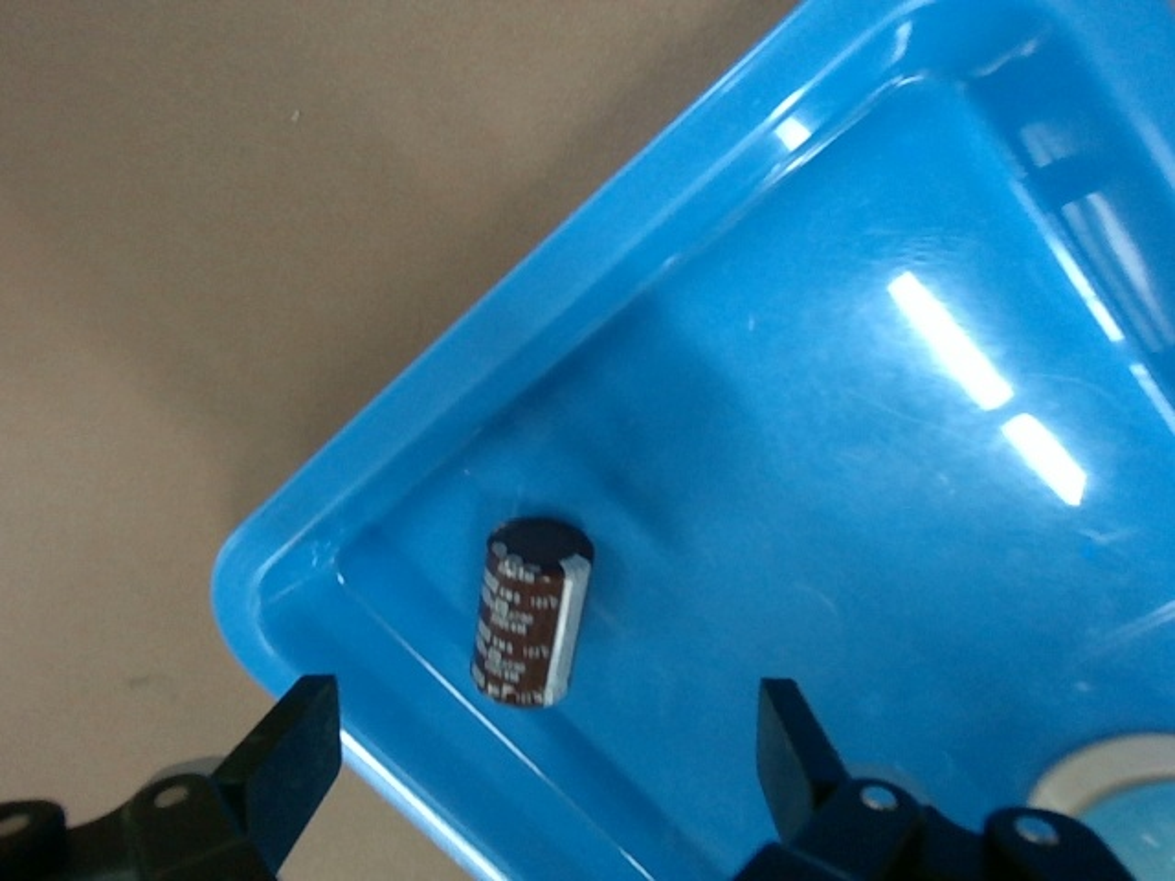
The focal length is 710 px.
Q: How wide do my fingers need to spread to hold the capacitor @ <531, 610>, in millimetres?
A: approx. 27 millimetres
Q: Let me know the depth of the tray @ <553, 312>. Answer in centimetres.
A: approx. 15.4 centimetres
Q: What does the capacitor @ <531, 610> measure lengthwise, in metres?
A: approx. 0.053 metres
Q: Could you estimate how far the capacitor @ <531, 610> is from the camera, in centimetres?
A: approx. 18.6 centimetres
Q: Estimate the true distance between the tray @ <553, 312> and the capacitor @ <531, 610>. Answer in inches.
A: approx. 3.1 inches
